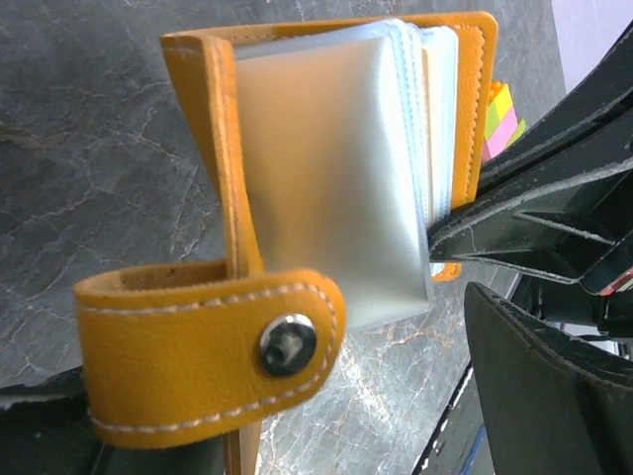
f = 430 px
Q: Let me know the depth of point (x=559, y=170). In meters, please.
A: The camera is 0.133 meters from point (x=559, y=170).
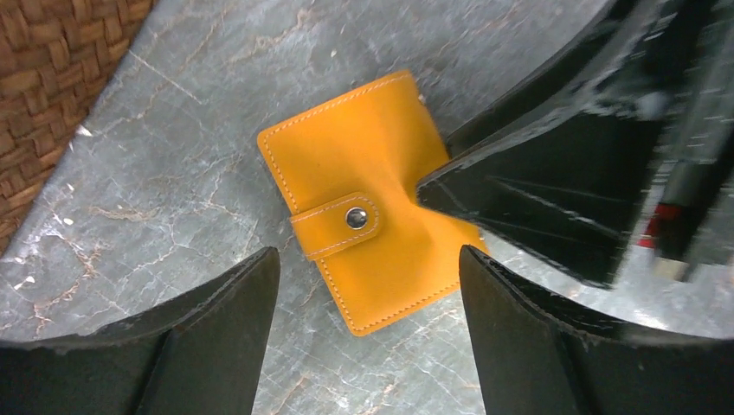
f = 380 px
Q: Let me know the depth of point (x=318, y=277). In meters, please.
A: The camera is 0.186 meters from point (x=318, y=277).
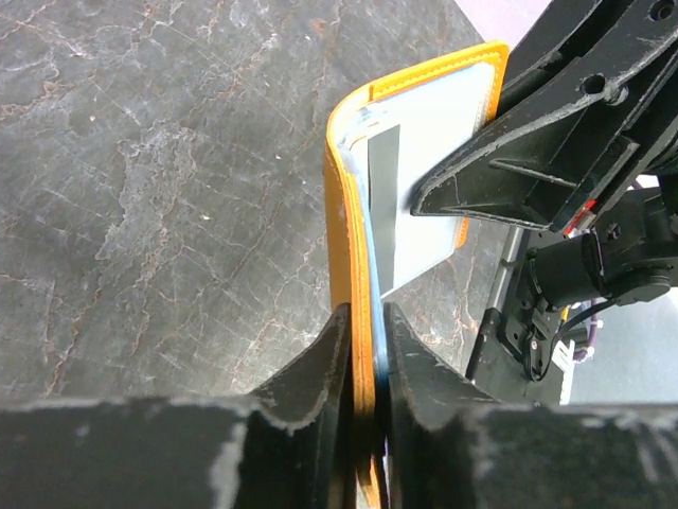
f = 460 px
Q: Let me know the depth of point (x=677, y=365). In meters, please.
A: The camera is 0.628 meters from point (x=677, y=365).
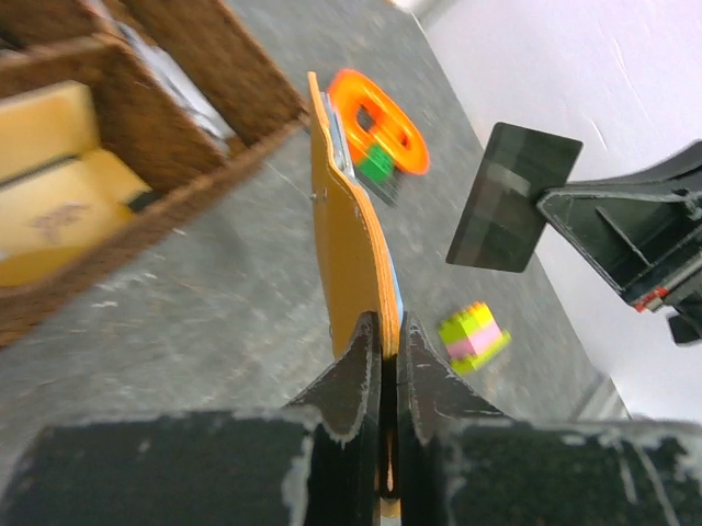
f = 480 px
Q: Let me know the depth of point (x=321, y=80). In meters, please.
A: The camera is 0.549 meters from point (x=321, y=80).
